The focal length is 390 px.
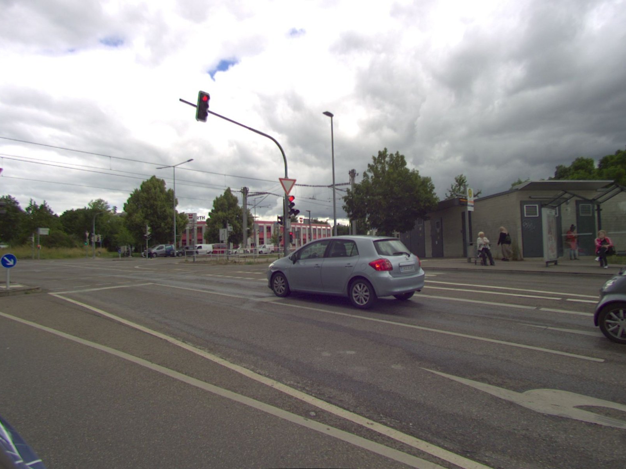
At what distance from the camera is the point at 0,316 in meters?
7.76

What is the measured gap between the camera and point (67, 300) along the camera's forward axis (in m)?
9.83

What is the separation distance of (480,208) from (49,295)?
20556 mm

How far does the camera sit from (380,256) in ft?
26.0

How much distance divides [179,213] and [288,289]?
58322 mm

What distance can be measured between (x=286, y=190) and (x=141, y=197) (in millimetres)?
51478

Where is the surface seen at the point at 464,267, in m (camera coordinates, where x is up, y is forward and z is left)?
(-1.25, 15.34, -5.96)

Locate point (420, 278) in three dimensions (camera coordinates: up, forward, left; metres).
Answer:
(-0.90, 8.32, -2.30)

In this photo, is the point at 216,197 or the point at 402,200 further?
the point at 216,197

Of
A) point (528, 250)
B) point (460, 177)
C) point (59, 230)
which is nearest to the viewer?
point (528, 250)

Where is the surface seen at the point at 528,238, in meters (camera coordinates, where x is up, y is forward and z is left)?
(-0.18, 19.09, -10.55)

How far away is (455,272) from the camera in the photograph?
14366mm

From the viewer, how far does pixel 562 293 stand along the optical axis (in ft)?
29.9

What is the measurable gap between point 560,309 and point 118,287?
11973 millimetres

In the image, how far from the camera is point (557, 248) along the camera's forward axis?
1562 centimetres

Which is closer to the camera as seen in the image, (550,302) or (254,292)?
(550,302)

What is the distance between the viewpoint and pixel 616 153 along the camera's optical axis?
3625 cm

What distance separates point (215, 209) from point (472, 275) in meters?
65.3

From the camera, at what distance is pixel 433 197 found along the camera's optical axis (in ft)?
80.3

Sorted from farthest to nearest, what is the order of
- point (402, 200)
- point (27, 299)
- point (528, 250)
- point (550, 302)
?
point (402, 200) → point (528, 250) → point (27, 299) → point (550, 302)

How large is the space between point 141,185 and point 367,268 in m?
63.4

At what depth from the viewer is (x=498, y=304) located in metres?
8.07

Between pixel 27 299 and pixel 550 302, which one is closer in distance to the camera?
pixel 550 302
